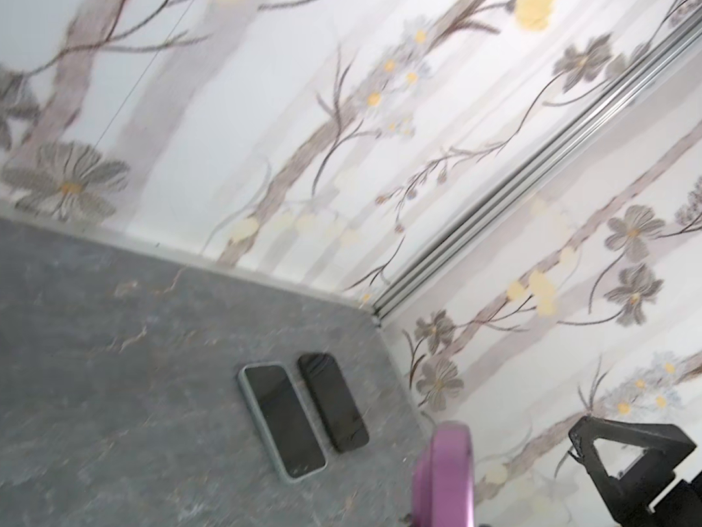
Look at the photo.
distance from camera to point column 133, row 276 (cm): 59
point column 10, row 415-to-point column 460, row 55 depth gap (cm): 22
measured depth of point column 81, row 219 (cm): 61
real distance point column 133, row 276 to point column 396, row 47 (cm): 42
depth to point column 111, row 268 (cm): 57
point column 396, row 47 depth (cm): 59
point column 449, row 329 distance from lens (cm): 91
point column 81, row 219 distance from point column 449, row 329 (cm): 63
